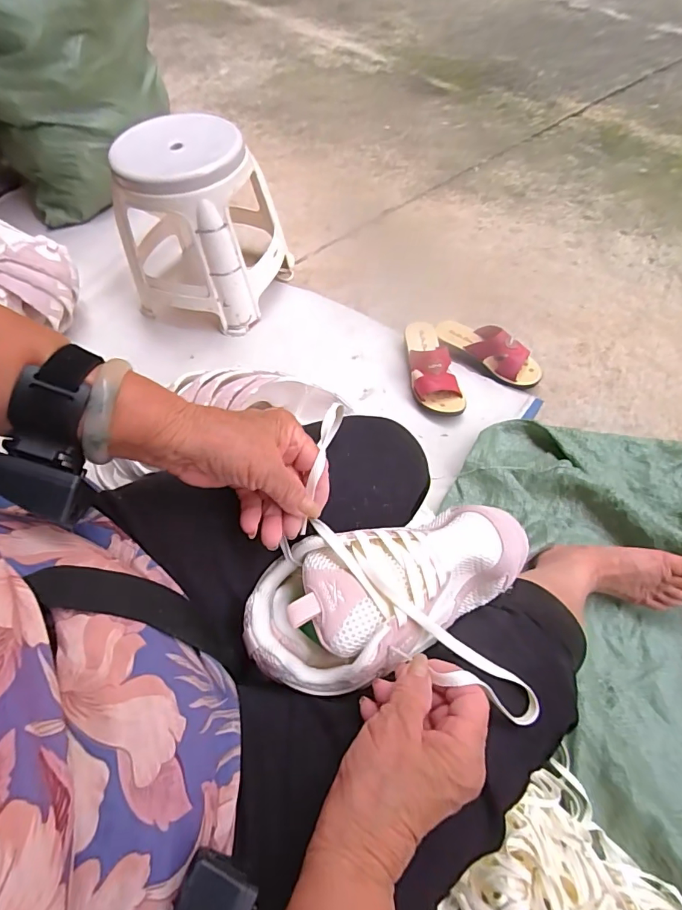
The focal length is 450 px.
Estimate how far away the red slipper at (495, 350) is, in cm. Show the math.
Edges: (445, 321), (539, 382)
Actual span parallel to the image plane ~ 22.3 cm
Span in pixels = sqrt((539 - 445)**2 + (382 - 321)**2) = 112 px
Depth = focal length * actual span / span in pixels = 450 * 22.3 / 112 = 89.6 cm
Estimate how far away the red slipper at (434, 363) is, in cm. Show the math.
Edges: (413, 323), (445, 415)
Actual span parallel to the image plane ~ 19.1 cm
Span in pixels = sqrt((445 - 413)**2 + (415 - 323)**2) = 97 px
Depth = focal length * actual span / span in pixels = 450 * 19.1 / 97 = 88.6 cm
